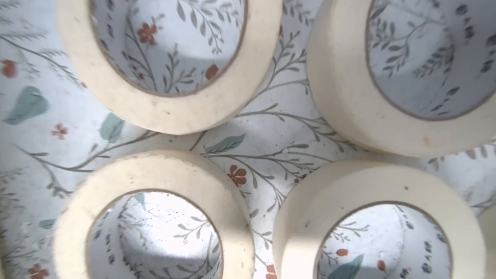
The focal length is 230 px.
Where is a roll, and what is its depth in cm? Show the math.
Location: (178, 174)
Opposite edges: (53, 244), (253, 256)
Apparent size = sqrt((253 - 53)^2 + (256 - 244)^2) = 200 px
Real size ≈ 11.5 cm
Distance from the camera = focal length * real size / apparent size = 230 * 11.5 / 200 = 13.2 cm
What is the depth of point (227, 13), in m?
0.149
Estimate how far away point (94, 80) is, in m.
0.119
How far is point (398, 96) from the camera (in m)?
0.154
